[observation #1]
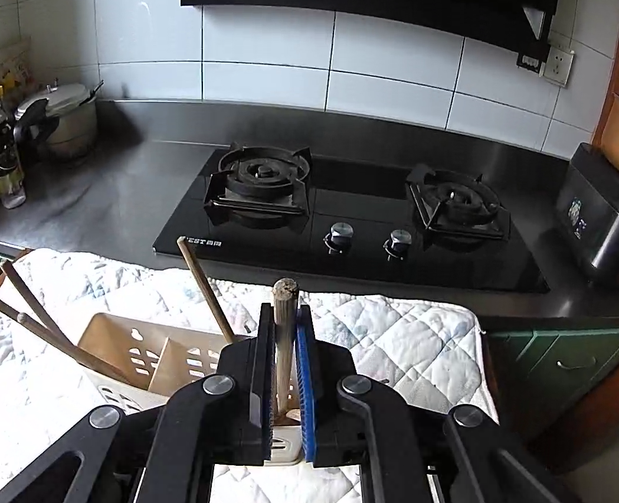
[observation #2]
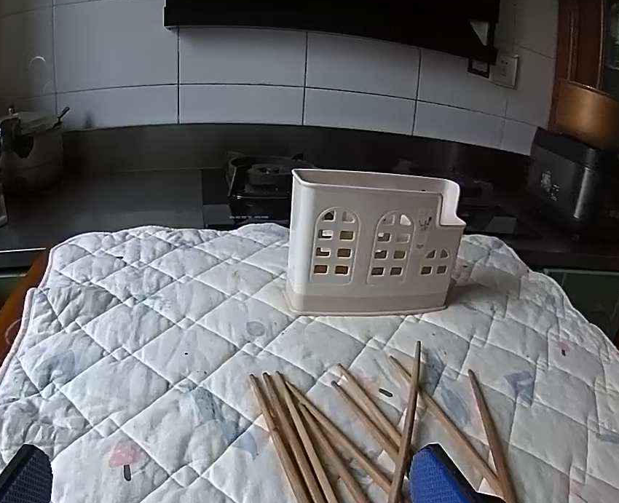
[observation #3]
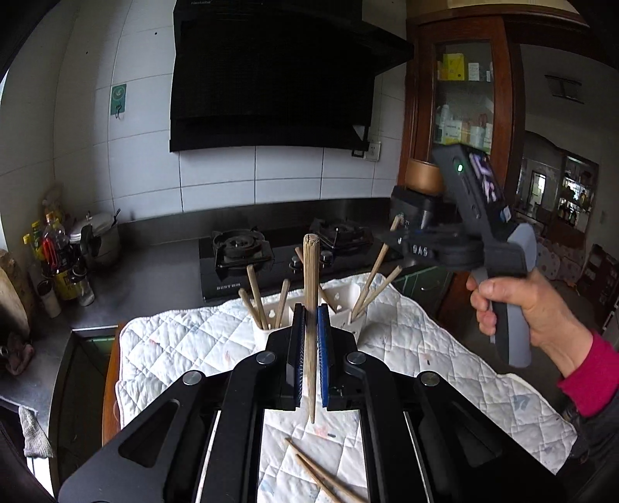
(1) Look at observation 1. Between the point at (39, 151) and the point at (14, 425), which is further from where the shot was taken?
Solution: the point at (39, 151)
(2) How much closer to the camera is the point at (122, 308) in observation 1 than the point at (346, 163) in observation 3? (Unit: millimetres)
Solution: 713 mm
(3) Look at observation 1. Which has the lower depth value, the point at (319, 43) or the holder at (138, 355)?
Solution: the holder at (138, 355)
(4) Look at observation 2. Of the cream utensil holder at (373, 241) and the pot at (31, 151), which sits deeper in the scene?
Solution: the pot
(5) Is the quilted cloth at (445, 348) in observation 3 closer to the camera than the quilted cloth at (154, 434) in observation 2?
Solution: no
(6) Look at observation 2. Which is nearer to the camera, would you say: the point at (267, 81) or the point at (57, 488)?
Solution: the point at (57, 488)
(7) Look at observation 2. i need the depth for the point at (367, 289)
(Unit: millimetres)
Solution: 484 mm
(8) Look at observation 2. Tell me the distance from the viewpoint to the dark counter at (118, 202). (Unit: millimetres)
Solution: 867 mm
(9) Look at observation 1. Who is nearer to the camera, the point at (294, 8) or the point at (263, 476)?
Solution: the point at (263, 476)
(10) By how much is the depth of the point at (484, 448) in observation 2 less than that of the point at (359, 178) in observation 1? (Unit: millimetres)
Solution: 539 mm
